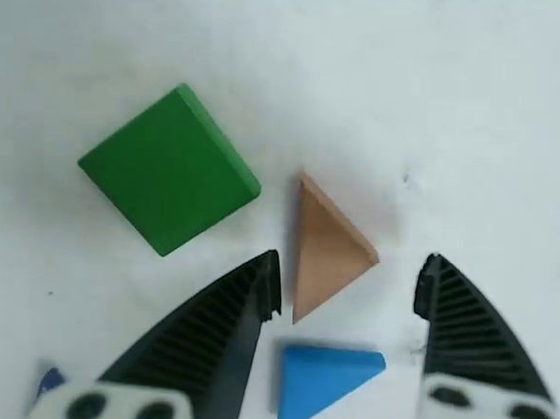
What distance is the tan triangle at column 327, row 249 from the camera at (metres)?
0.139 metres

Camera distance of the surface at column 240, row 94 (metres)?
0.124 metres

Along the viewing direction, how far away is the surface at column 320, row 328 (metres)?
0.160 metres

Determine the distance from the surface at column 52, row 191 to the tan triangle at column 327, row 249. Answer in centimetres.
8.7 centimetres

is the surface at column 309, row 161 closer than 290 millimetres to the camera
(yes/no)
yes

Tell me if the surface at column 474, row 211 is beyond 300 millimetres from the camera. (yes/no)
no

